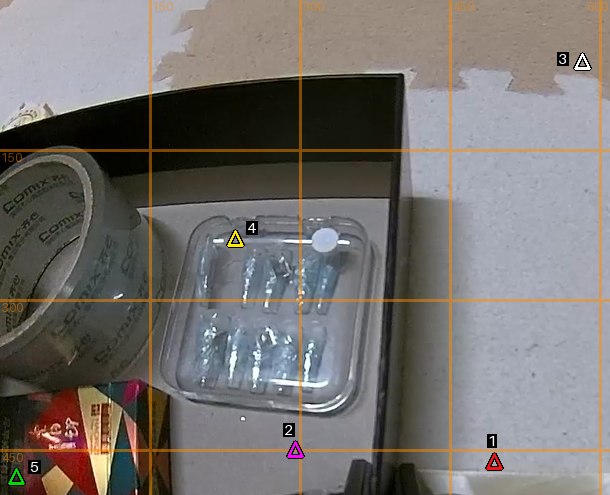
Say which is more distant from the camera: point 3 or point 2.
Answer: point 3
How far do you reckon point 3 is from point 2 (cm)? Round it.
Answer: 23
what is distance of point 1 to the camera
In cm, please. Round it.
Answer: 15
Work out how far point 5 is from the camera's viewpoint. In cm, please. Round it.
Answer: 16
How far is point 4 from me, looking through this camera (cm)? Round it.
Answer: 21
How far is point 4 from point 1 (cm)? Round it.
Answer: 13
